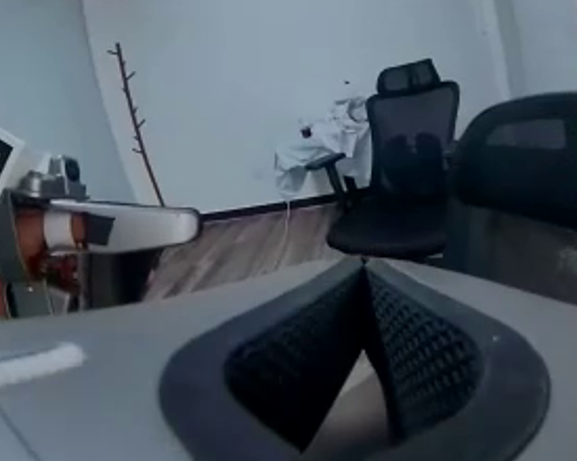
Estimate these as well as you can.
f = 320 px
- depth at point x=133, y=260 (m): 0.25
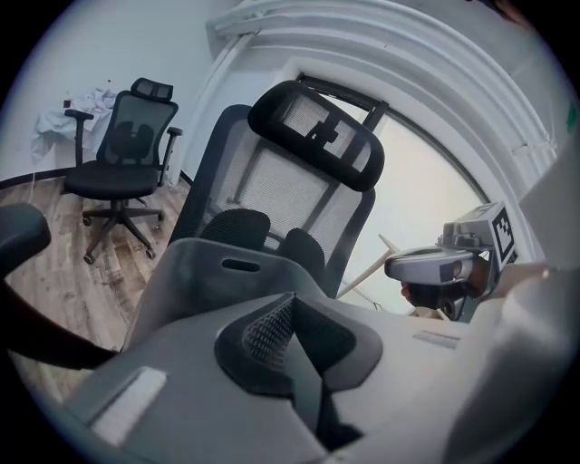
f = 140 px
- depth at point x=178, y=187 (m): 1.33
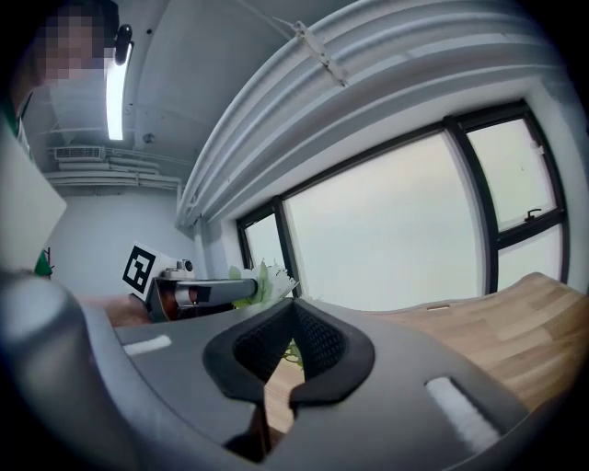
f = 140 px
- depth at point x=254, y=189 (m): 1.34
